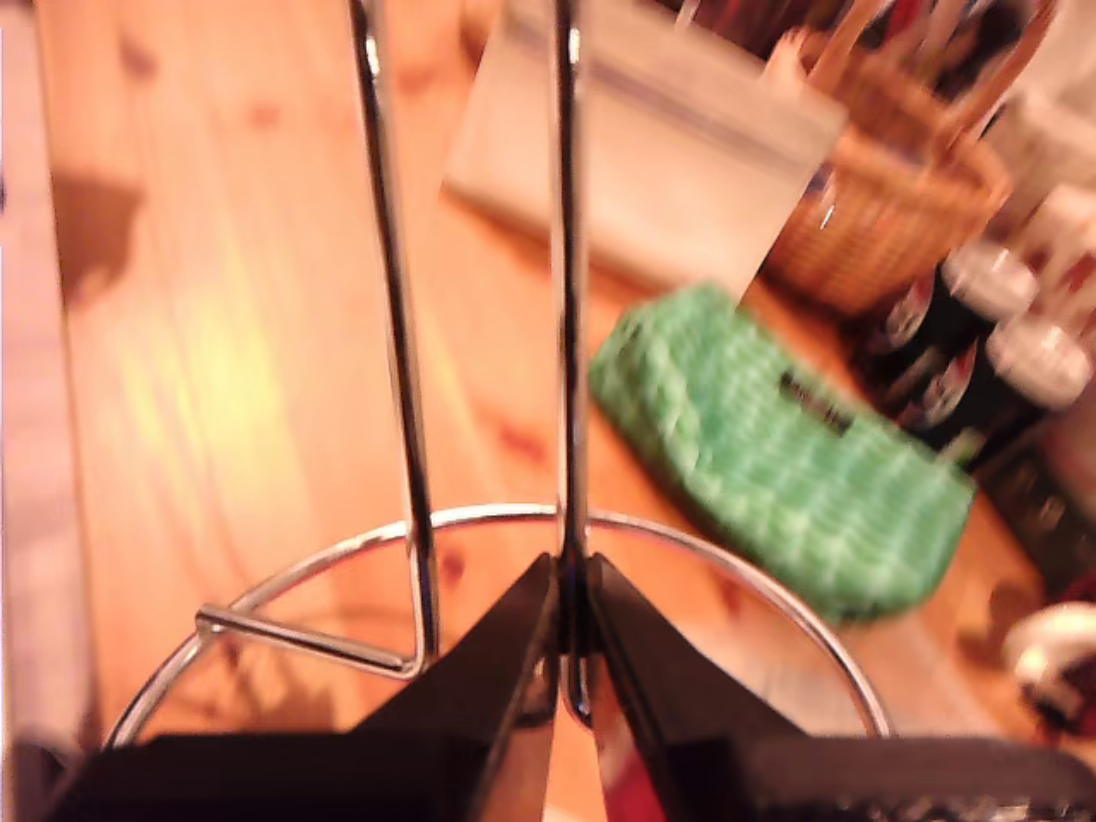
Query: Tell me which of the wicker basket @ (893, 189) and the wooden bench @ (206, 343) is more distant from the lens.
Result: The wicker basket is deeper.
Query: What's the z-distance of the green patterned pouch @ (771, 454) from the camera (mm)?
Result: Looks like 439 mm.
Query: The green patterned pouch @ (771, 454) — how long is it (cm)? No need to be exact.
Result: It comes to about 21 cm.
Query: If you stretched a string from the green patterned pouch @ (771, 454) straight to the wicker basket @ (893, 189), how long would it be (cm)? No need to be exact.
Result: Best guess: 21 cm.
